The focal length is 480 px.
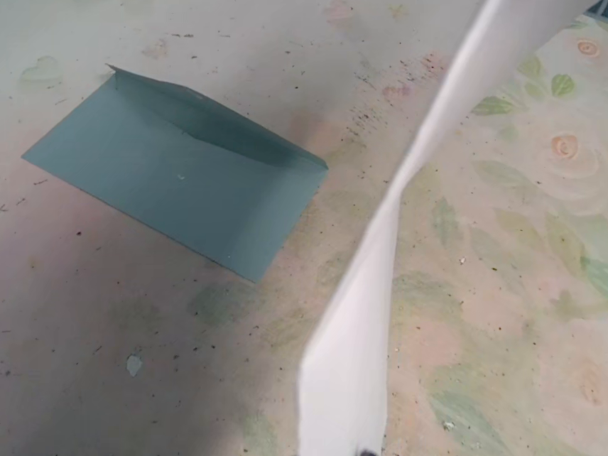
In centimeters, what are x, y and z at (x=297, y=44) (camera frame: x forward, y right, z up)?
(47.8, -0.6, 17.5)

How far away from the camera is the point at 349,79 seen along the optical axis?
45.3 cm

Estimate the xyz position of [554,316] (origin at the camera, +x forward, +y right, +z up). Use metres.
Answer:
(0.329, 0.176, -0.058)

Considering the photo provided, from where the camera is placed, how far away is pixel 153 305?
33.1 centimetres

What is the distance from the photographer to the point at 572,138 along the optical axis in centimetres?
41.8

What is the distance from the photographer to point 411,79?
0.454 meters

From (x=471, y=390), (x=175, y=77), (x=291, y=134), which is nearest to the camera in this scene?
(x=471, y=390)

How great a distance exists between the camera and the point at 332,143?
0.409m

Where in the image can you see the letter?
[351, 324]

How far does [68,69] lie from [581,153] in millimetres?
475

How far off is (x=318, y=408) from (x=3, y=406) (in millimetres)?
302

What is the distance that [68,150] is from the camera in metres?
0.401

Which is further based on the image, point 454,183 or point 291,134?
point 291,134

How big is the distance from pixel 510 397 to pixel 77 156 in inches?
14.32

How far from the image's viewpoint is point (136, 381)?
0.305 meters

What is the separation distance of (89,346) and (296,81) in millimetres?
272

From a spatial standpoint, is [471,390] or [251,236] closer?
[471,390]

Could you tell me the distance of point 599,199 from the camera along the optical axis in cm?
38.3
